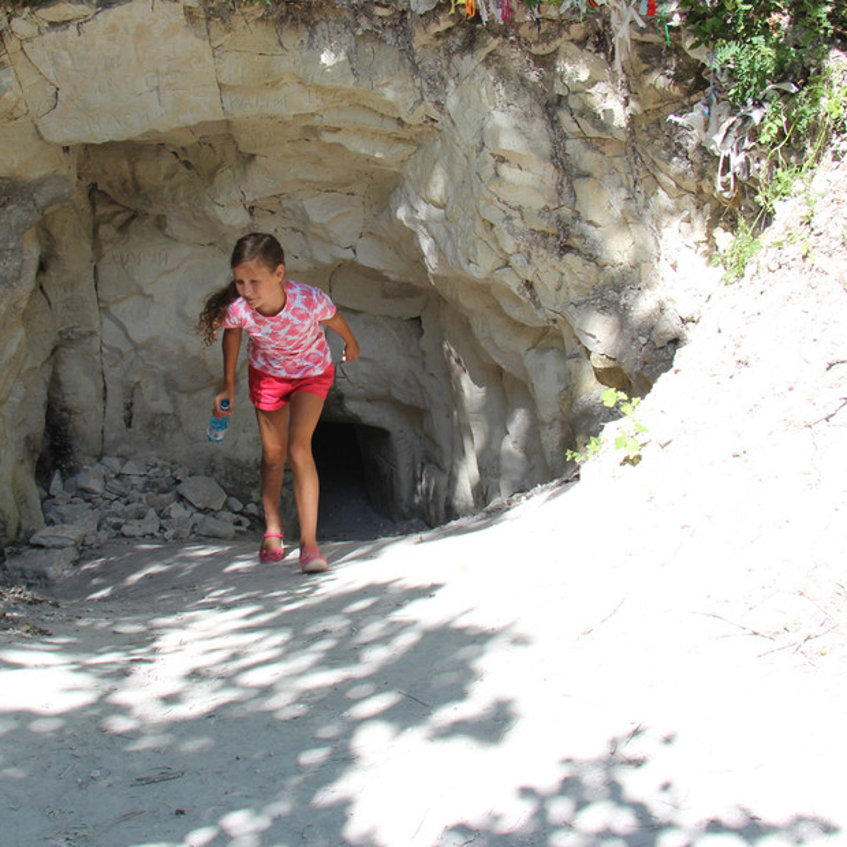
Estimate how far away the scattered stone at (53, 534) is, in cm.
579.3
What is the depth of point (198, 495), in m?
6.59
